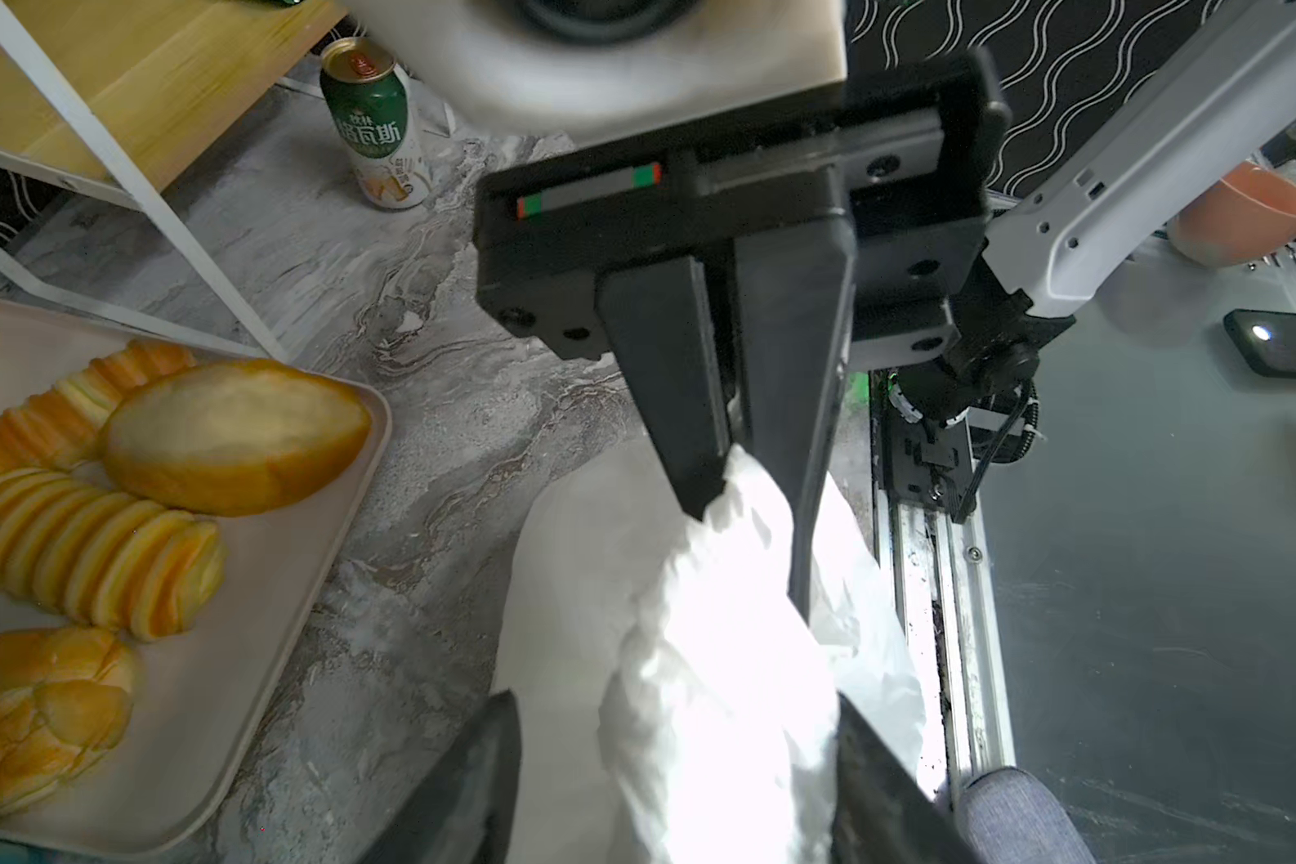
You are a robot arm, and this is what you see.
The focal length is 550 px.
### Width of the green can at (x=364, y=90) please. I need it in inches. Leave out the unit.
2.3

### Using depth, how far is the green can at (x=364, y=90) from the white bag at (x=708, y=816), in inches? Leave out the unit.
19.8

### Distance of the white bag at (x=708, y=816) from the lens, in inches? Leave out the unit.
2.8

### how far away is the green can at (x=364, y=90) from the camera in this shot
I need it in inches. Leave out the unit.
16.4

